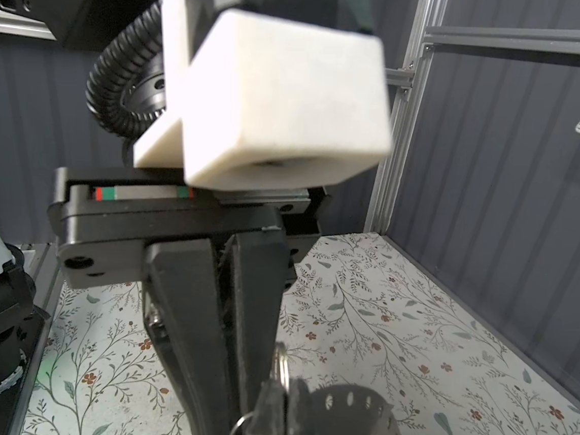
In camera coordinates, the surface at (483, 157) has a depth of 26 inches.
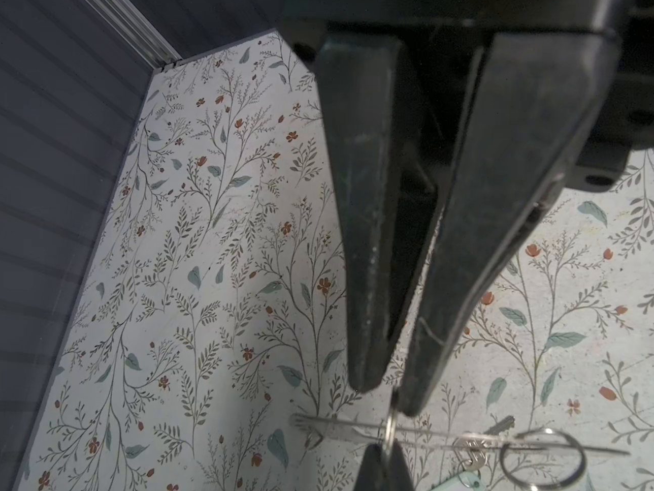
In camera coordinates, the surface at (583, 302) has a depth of 10 inches.
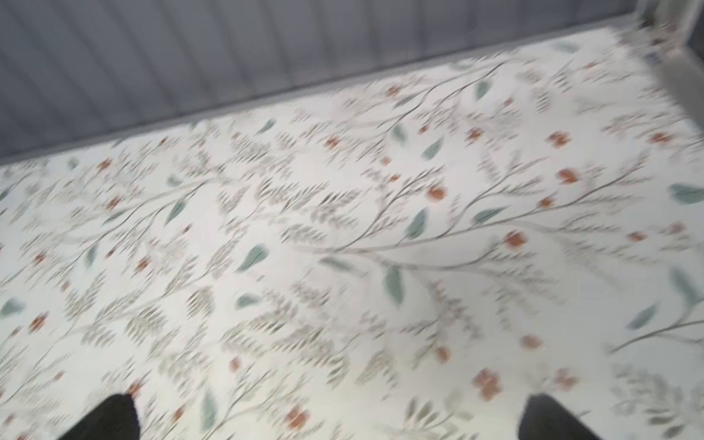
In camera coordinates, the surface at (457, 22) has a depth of 18 inches.
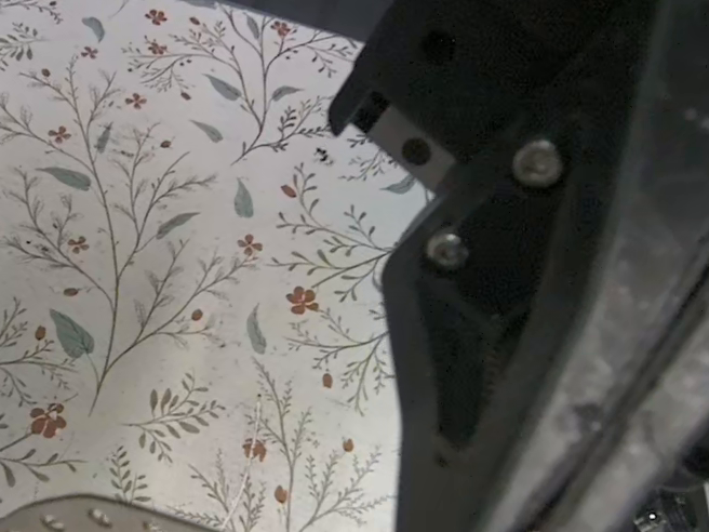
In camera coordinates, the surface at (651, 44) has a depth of 4 inches.
